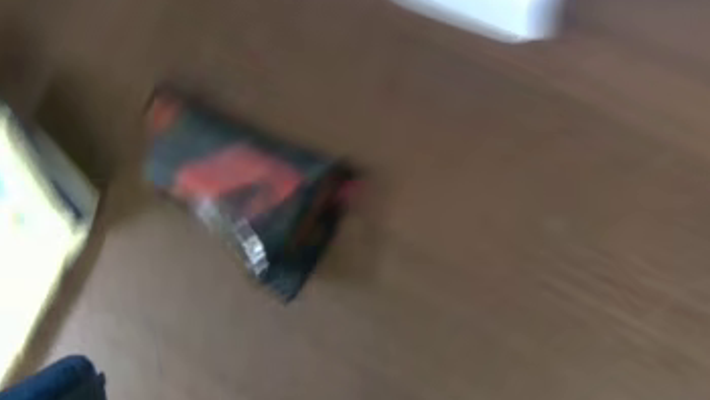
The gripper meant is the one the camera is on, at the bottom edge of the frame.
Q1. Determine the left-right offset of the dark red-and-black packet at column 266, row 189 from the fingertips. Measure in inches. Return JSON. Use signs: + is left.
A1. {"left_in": 3.0}

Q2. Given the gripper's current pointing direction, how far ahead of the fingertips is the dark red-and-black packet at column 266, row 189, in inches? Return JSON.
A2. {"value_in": 9.4}

